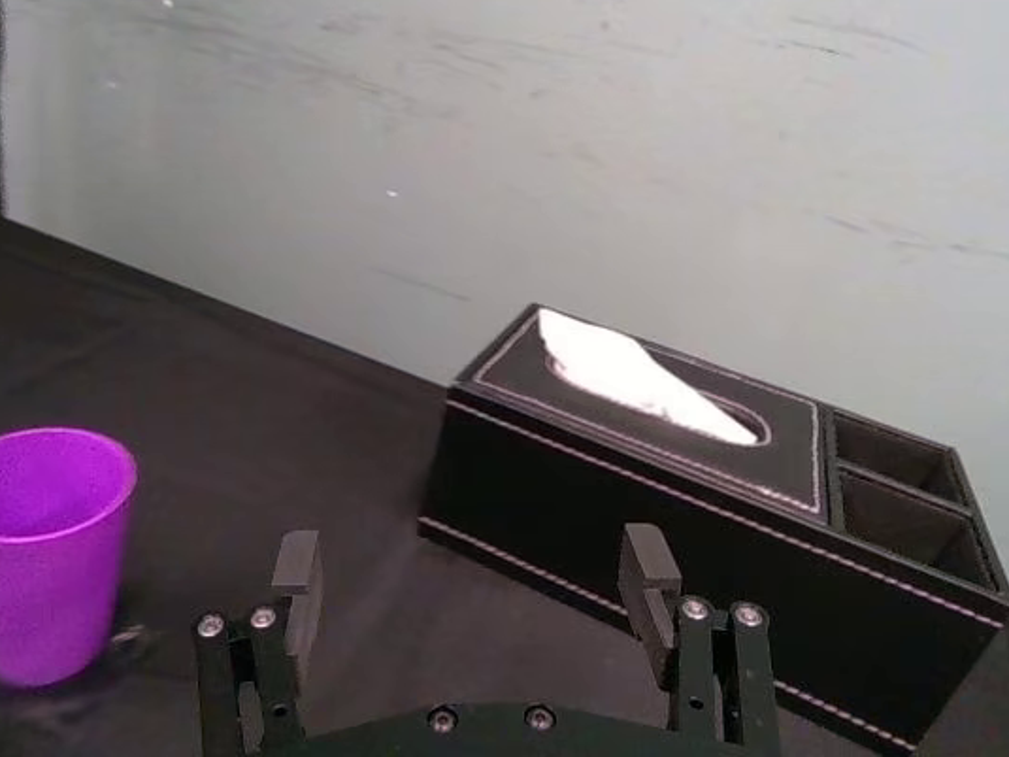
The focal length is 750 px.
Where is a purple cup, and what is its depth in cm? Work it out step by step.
Position in the image: (29, 506)
Edge pixels: (15, 432), (90, 660)
Size in the image = √((90 - 15)² + (660 - 432)²) = 240 px
Physical size ≈ 9.4 cm
Depth = focal length · physical size / size in the image = 750 · 9.4 / 240 = 29.4 cm
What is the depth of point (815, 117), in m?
0.598
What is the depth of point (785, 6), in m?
0.584
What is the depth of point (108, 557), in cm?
27.1
